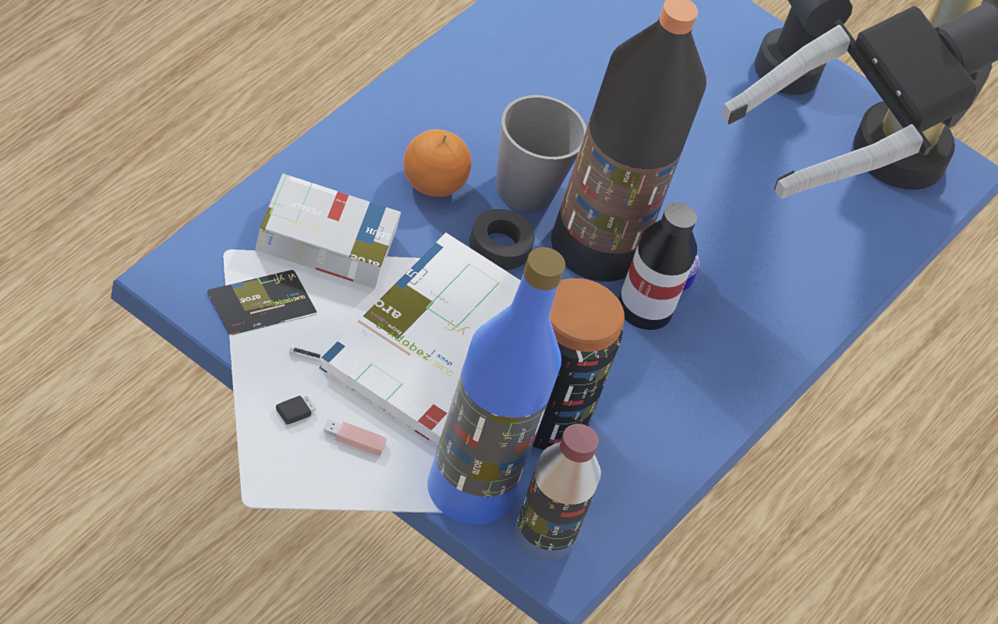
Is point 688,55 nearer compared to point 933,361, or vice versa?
point 688,55

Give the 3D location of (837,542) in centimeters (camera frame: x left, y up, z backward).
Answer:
(-41.5, -28.2, -347.9)

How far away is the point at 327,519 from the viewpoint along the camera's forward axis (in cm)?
334.0

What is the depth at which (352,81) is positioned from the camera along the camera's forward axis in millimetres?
3814

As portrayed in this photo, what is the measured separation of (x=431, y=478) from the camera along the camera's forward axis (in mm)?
2425

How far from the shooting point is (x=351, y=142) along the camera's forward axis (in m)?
2.69

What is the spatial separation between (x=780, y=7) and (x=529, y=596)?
1.87 metres

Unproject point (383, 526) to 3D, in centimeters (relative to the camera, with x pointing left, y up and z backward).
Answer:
(13.6, -25.3, -335.2)

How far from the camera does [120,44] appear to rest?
12.363 ft

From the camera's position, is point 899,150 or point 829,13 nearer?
point 899,150

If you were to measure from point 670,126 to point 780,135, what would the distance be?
35.3 cm

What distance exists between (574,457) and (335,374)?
27.0 centimetres

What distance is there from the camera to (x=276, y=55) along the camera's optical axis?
3816 millimetres

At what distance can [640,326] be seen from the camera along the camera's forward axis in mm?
2608

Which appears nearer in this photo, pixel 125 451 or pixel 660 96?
pixel 660 96

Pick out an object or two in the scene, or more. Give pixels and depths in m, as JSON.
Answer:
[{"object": "bottle", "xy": [660, 268], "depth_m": 2.548}]

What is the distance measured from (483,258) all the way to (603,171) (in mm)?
148

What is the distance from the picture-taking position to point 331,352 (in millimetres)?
2493
